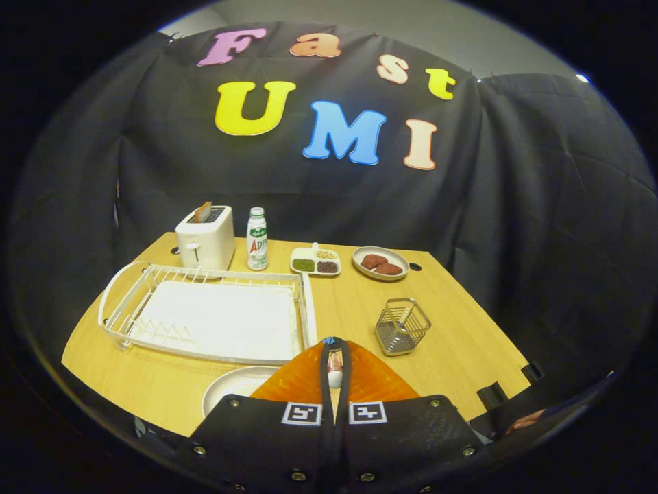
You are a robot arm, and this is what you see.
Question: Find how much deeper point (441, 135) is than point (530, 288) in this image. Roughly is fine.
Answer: 266 millimetres

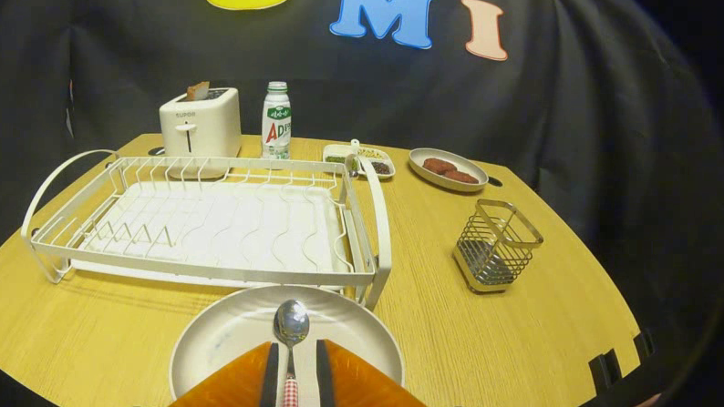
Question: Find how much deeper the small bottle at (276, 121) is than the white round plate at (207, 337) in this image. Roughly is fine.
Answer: 306 millimetres

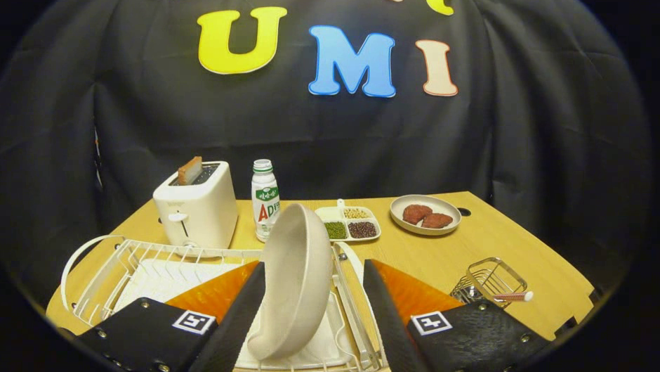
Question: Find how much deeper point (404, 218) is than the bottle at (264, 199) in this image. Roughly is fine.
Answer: 157 millimetres

